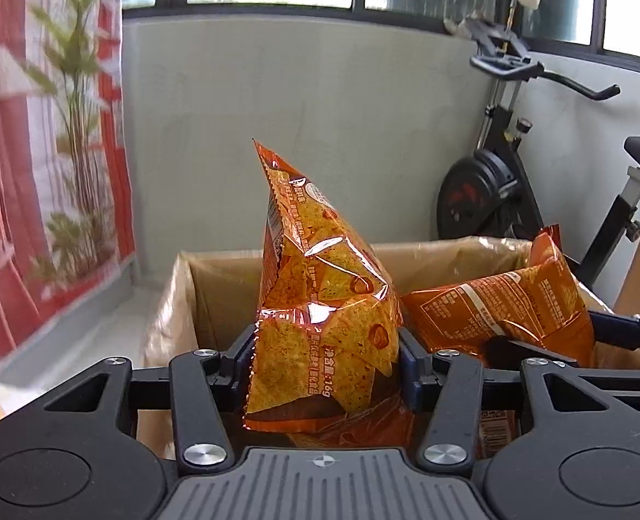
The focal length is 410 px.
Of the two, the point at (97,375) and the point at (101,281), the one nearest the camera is the point at (97,375).
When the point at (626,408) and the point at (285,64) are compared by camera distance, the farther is the point at (285,64).
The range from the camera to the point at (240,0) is 117.3 cm.
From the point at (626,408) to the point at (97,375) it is 11.8 cm.
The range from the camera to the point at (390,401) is 12.3 cm.
